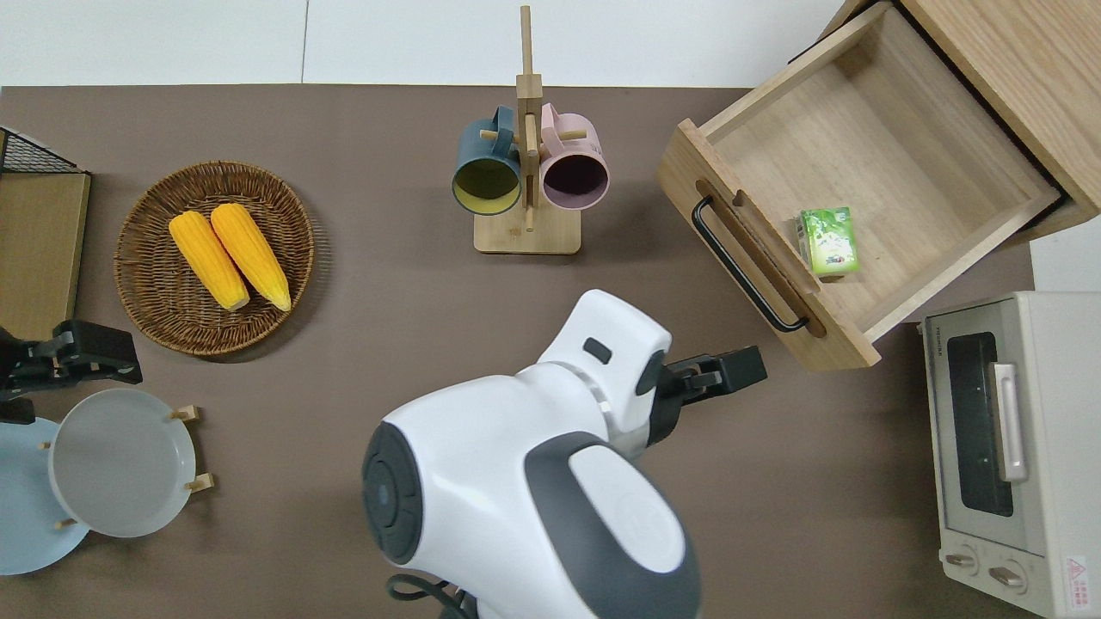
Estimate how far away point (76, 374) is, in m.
0.457
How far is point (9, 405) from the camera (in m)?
0.490
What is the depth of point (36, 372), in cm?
43.2
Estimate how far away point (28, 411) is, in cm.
50.9
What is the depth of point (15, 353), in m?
0.410
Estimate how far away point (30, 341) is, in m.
0.425
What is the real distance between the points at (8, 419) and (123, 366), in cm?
11.2
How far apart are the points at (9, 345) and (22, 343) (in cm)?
1.3
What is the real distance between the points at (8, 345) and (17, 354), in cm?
0.9
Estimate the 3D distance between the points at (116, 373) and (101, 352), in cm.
4.4
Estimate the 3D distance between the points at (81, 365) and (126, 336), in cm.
3.6
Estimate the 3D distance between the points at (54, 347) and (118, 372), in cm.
6.1
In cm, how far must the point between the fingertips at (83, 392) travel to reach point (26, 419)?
4.4
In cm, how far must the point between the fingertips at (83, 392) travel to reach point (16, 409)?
4.5
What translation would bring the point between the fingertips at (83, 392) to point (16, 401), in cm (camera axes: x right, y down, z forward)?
-4.1, 0.5, -1.8
